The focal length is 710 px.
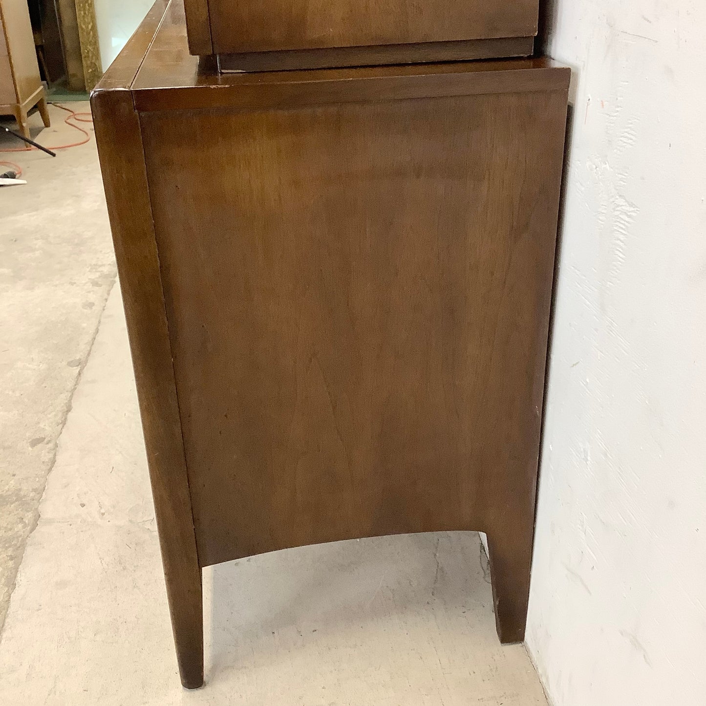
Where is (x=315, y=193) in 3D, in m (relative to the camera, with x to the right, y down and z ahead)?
(-0.04, -0.16, 0.71)

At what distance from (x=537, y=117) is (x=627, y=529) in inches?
16.2

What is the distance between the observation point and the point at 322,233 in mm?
732

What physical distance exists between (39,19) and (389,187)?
4.11 meters

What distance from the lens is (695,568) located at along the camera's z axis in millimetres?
556

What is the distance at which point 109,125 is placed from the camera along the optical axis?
2.15 feet

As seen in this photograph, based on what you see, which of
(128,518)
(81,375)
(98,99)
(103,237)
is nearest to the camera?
(98,99)

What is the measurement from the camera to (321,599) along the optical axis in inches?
43.8

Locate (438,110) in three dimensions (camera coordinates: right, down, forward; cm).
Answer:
(8, -24, 70)

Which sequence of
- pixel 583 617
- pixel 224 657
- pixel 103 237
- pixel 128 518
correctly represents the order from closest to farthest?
pixel 583 617, pixel 224 657, pixel 128 518, pixel 103 237

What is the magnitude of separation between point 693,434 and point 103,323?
1657 millimetres

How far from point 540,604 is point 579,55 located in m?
0.68

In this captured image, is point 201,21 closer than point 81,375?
Yes

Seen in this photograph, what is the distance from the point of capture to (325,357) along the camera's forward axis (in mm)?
800

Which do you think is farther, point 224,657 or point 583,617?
point 224,657

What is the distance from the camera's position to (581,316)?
0.74 m

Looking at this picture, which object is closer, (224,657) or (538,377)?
(538,377)

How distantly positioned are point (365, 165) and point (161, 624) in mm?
759

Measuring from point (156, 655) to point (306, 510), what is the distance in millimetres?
343

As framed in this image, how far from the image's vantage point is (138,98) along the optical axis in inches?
25.5

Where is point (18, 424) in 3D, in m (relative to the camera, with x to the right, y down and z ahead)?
(-0.71, 0.15, 1.51)

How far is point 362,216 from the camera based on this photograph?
28.7 inches

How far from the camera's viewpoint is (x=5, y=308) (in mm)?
1963
